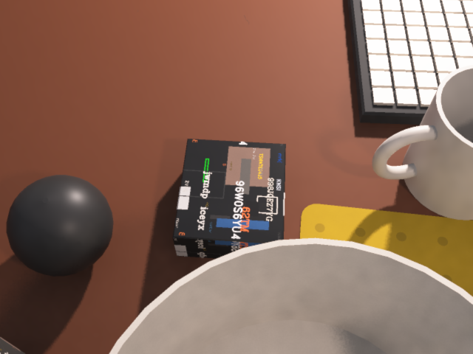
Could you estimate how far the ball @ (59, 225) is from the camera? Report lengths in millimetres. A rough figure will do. 304 millimeters
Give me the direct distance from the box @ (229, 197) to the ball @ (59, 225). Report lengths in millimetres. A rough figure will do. 112 millimeters
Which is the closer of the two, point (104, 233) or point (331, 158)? point (104, 233)
